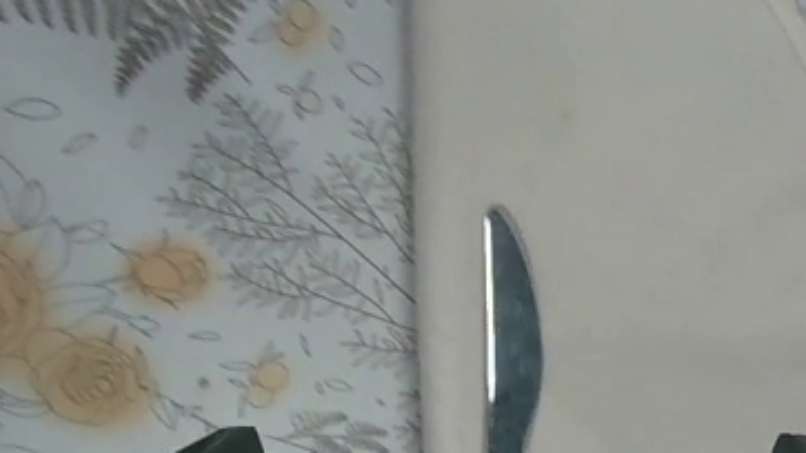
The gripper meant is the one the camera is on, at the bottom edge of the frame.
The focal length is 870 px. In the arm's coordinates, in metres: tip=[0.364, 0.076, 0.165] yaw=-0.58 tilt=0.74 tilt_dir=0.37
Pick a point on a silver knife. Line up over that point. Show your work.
Silver knife: pixel (511, 314)
Where the gripper would land: (303, 282)
Gap right in the picture ≈ 0.071 m
Gap up in the picture ≈ -0.018 m
Picture right, in the arm's axes = (cos(yaw), sin(yaw)) = (cos(-0.58), sin(-0.58)) = (0.836, -0.548)
Picture up, in the arm's axes = (-sin(yaw), cos(yaw)) = (0.548, 0.836)
Move = gap right × picture right + gap up × picture up = 0.071 × (0.836, -0.548) + (-0.018) × (0.548, 0.836) = (0.049, -0.054) m
Goal = tip + move = (0.364, 0.076) + (0.049, -0.054) = (0.413, 0.022) m
Distance to move = √(0.049² + (-0.054)²) = 0.073 m
Lined up before the move (within 0.02 m)? 0.073 ≥ 0.02, so no
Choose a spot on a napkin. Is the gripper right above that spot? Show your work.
Napkin: pixel (749, 280)
Where the gripper would land: (303, 282)
Gap right in the picture ≈ 0.175 m
Gap up in the picture ≈ -0.017 m
Picture right, in the arm's axes = (cos(yaw), sin(yaw)) = (cos(-0.58), sin(-0.58)) = (0.836, -0.548)
Picture up, in the arm's axes = (-sin(yaw), cos(yaw)) = (0.548, 0.836)
Move = gap right × picture right + gap up × picture up = 0.175 × (0.836, -0.548) + (-0.017) × (0.548, 0.836) = (0.137, -0.110) m
Goal = tip + move = (0.364, 0.076) + (0.137, -0.110) = (0.501, -0.034) m
Distance to move = √(0.137² + (-0.110)²) = 0.176 m
Lined up (within 0.02 m)? 0.176 ≥ 0.02, so no
